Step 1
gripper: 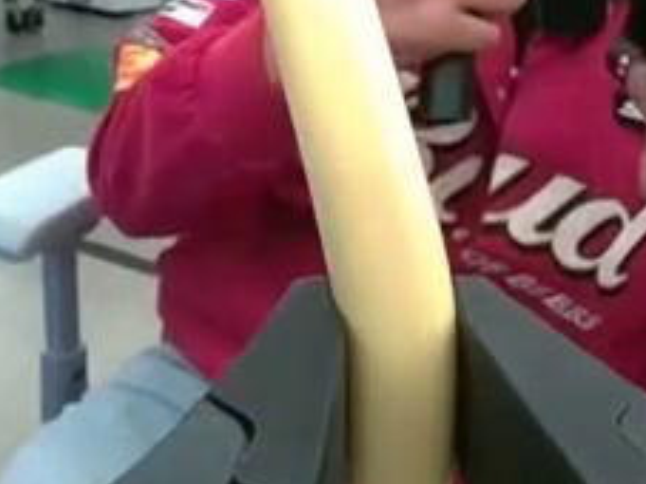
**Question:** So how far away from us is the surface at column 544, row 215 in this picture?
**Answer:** About 64.8 cm.

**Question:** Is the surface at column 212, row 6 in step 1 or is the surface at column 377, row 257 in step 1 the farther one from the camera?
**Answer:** The surface at column 212, row 6 in step 1.

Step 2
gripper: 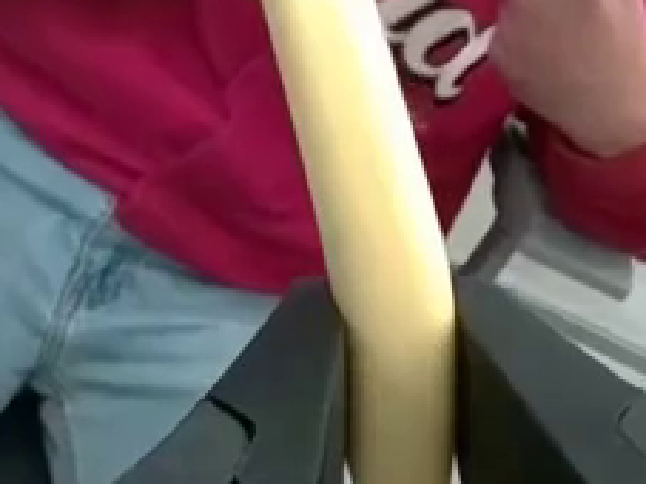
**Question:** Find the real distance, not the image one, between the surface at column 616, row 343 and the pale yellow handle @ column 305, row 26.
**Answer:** About 213.9 cm.

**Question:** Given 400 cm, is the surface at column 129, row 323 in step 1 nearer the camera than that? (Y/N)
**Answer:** Y.

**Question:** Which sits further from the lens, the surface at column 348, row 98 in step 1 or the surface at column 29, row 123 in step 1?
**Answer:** The surface at column 29, row 123 in step 1.

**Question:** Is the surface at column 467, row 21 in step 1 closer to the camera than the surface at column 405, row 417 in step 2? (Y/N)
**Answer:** N.

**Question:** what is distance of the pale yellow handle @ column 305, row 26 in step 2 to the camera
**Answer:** About 9.1 cm.

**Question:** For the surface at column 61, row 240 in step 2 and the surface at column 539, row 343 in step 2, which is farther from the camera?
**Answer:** The surface at column 61, row 240 in step 2.

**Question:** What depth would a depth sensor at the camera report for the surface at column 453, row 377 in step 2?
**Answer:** About 9.6 cm.

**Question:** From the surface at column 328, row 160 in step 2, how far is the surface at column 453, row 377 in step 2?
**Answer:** About 2.6 cm.

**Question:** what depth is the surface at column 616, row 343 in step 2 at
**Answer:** About 211.2 cm.

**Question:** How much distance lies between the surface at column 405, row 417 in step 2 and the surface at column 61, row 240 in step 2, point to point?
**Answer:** About 55.6 cm.

